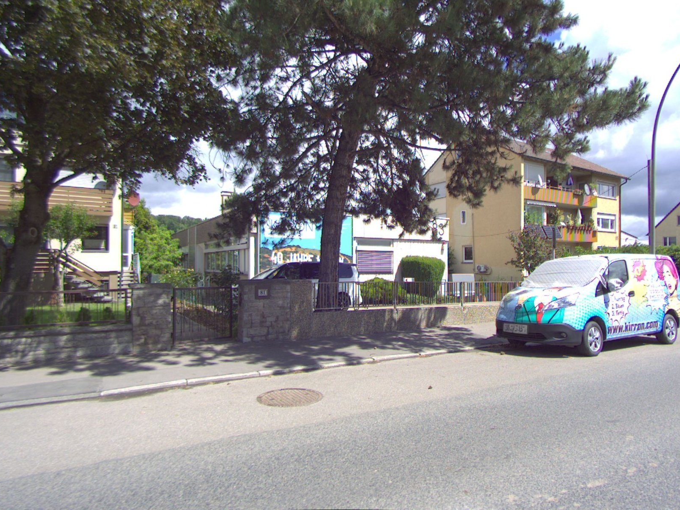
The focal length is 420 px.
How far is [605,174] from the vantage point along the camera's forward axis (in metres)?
36.0

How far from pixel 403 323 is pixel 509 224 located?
22870 mm

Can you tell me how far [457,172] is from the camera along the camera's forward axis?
1150cm

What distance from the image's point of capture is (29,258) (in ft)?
28.0

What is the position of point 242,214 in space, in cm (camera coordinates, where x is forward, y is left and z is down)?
(1203, 278, -111)

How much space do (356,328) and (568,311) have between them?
13.8 ft

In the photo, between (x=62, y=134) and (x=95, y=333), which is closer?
(x=95, y=333)

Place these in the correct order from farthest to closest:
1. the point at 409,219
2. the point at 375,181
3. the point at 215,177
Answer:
the point at 409,219
the point at 375,181
the point at 215,177

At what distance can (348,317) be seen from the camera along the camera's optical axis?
9136 millimetres

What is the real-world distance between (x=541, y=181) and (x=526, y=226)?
5999 millimetres

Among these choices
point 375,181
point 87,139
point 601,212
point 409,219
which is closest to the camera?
point 87,139

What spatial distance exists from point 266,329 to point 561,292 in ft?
18.1

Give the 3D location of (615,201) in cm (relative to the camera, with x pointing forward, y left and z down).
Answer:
(3679, -2438, -458)

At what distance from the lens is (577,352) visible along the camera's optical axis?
24.2 feet

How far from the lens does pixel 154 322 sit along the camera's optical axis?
7318 mm

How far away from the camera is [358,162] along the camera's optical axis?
13095 mm

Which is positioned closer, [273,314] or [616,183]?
[273,314]

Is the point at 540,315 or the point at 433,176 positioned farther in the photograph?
the point at 433,176

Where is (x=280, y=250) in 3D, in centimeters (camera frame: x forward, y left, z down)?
(2007, 286, -21)

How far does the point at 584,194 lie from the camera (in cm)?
3365

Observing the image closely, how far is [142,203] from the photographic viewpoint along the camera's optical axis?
1583 inches

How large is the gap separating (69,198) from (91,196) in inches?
140

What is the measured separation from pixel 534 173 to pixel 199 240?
81.4 ft
